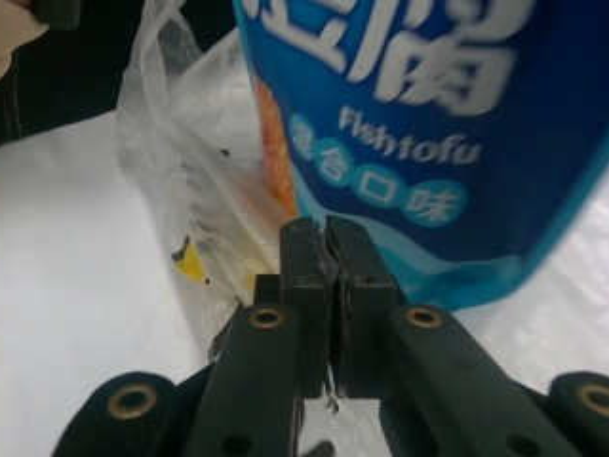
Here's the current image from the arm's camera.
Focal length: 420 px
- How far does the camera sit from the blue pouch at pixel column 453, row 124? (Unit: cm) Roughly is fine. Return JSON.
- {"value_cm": 9}
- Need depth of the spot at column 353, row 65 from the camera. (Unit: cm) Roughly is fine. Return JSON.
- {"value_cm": 10}
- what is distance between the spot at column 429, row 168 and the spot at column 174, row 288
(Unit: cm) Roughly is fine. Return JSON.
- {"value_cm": 16}
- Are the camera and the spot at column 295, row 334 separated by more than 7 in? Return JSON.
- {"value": false}
